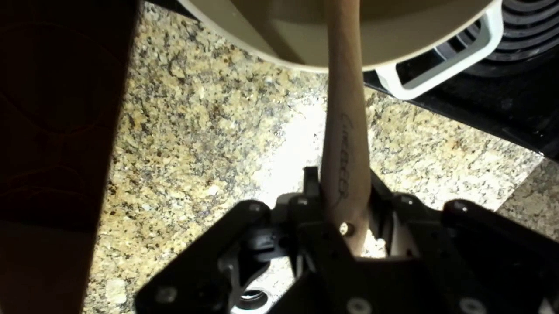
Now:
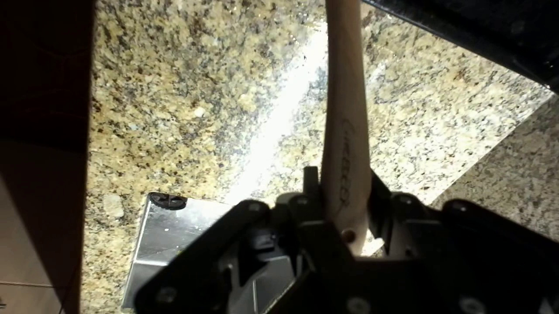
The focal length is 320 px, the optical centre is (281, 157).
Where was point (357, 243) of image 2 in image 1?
moved
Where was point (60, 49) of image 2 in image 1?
[60, 129]
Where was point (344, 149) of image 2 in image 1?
moved
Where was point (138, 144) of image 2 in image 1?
[150, 225]
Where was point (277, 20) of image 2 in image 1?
[289, 104]
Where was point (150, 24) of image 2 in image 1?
[173, 111]
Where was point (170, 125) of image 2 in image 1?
[183, 204]
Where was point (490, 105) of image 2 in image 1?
[488, 171]
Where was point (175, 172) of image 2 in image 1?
hidden
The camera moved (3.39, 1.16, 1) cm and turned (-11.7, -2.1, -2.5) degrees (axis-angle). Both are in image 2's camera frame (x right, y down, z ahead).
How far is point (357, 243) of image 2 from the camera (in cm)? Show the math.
Same point in image 1: it moved, so can't triangulate
Depth ≈ 13.6 cm
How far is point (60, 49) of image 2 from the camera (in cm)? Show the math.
Same point in image 1: (60, 129)
Lens distortion: small
With the camera's turn undone = (60, 129) rotated by (11.7, 2.1, 2.5) degrees = (71, 53)
Parallax in x = 71 − 60 = 11 px
Pixels from centre = 71 − 281 = -210 px
Depth = (focal length × move right − pixels from centre × move ahead) ÷ parallax = (320 × 3.39 − (-210) × 1) ÷ 11 = (1084.8 − (-210)) ÷ 11 = 1294.8 ÷ 11 = 117.7 cm
